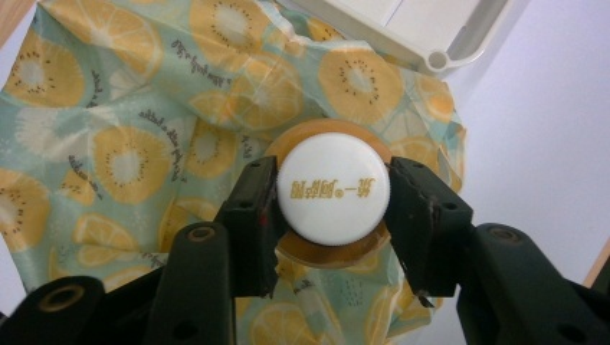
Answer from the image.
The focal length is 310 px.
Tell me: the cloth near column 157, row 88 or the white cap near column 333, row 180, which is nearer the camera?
The white cap is in front.

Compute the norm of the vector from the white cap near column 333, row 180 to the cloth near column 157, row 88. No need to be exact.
5 in or so.

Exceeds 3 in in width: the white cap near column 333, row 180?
no

